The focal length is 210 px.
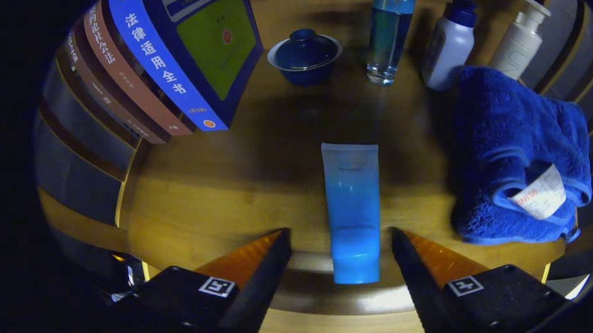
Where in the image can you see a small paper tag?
(541, 192)

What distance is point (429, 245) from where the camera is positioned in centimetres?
10.4

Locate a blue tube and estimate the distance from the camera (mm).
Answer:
(351, 208), 140 mm

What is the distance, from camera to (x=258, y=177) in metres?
0.19

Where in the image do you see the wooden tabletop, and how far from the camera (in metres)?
(196, 198), 0.188 metres

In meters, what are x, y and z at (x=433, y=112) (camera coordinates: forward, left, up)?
(0.180, -0.139, 0.065)

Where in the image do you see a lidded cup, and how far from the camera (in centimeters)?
(304,57), 17.7 centimeters

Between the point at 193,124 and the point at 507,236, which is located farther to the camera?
the point at 193,124

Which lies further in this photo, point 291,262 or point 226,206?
point 226,206

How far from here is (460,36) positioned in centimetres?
10.8

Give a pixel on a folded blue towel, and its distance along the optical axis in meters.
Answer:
[507,153], 0.076 meters

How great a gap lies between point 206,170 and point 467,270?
0.732 feet

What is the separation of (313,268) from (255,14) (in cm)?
32.6

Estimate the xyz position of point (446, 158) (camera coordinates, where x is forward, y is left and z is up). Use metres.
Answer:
(0.157, -0.134, 0.007)

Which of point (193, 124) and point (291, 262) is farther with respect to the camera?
point (193, 124)

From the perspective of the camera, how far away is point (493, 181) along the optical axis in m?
0.08

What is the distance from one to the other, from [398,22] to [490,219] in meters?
0.19

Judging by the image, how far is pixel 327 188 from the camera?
154 mm

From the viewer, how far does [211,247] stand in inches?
6.50

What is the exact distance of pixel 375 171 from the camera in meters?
0.15

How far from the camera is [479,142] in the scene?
0.10m

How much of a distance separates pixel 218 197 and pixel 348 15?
27.4 cm
